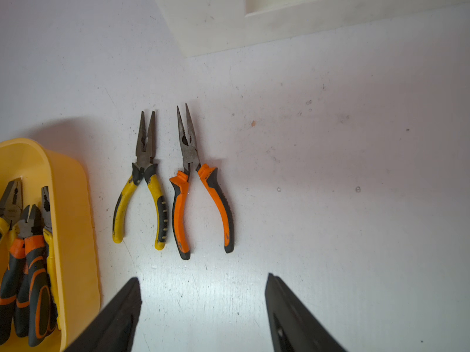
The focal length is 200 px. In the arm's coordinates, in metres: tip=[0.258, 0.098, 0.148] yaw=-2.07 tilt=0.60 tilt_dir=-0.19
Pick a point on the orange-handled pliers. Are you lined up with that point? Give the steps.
Orange-handled pliers: pixel (191, 162)
Going straight down, the gripper lands at: (233, 238)
Error right in the picture: about -0.048 m
Error up in the picture: about 0.080 m
Picture right, in the arm's axes = (cos(yaw), sin(yaw)) = (cos(-2.07), sin(-2.07)) = (-0.479, -0.878)
Picture up, in the arm's axes = (-sin(yaw), cos(yaw)) = (0.878, -0.479)
Move = error right * picture right + error up * picture up = -0.048 * (-0.479, -0.878) + 0.080 * (0.878, -0.479) = (0.093, 0.004) m
New position = tip + move = (0.258, 0.098) + (0.093, 0.004) = (0.351, 0.102) m
Length of the move = sqrt(0.093^2 + 0.004^2) = 0.093 m
Lined up (within 0.02 m)? 0.093 >= 0.02, so no
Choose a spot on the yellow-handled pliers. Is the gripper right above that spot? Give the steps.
Yellow-handled pliers: pixel (144, 169)
Going straight down, the gripper lands at: (233, 238)
Error right in the picture: about -0.115 m
Error up in the picture: about 0.074 m
Picture right, in the arm's axes = (cos(yaw), sin(yaw)) = (cos(-2.07), sin(-2.07)) = (-0.479, -0.878)
Picture up, in the arm's axes = (-sin(yaw), cos(yaw)) = (0.878, -0.479)
Move = error right * picture right + error up * picture up = -0.115 * (-0.479, -0.878) + 0.074 * (0.878, -0.479) = (0.120, 0.066) m
New position = tip + move = (0.258, 0.098) + (0.120, 0.066) = (0.378, 0.164) m
Length of the move = sqrt(0.120^2 + 0.066^2) = 0.137 m
Lined up (within 0.02 m)? 0.137 >= 0.02, so no
